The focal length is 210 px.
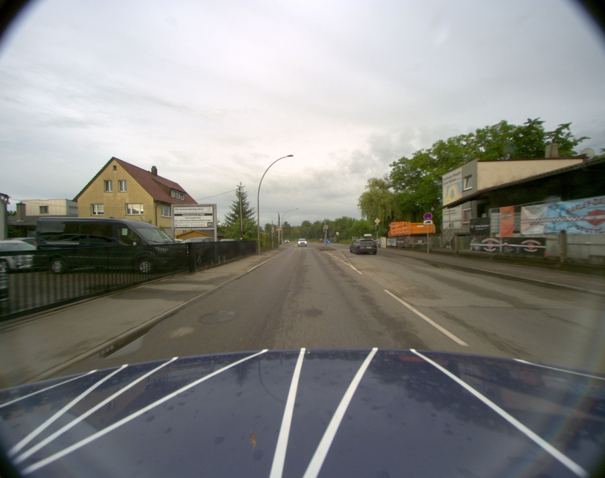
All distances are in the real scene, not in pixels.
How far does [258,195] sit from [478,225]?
19.3 meters

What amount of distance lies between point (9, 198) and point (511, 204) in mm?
40938

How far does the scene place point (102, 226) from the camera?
9.00 meters

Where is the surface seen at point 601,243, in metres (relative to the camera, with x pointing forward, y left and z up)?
(7.78, -11.01, -0.18)

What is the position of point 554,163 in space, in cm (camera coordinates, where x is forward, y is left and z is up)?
(1852, -2195, 654)

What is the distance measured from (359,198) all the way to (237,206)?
2020 cm

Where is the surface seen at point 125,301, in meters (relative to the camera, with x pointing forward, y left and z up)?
(5.79, 4.81, -1.70)

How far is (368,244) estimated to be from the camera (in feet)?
57.7

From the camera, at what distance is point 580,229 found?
8.36m

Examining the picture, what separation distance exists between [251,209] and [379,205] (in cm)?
1947

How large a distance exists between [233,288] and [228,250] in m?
6.65

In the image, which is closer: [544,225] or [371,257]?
[544,225]

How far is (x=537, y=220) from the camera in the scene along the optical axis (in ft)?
32.5

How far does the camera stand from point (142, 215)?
25211mm

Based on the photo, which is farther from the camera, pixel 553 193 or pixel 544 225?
pixel 553 193

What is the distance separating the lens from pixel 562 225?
8961 mm

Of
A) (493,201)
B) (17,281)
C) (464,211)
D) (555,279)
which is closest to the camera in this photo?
(17,281)

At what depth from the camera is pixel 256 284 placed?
803 centimetres

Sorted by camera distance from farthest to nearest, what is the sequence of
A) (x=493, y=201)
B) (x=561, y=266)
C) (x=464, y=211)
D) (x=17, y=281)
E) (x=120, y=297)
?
1. (x=464, y=211)
2. (x=493, y=201)
3. (x=561, y=266)
4. (x=120, y=297)
5. (x=17, y=281)

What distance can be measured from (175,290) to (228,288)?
1.66 meters

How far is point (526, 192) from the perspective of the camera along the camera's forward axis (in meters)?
14.6

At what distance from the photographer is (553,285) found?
679 cm

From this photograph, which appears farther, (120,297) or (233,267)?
(233,267)
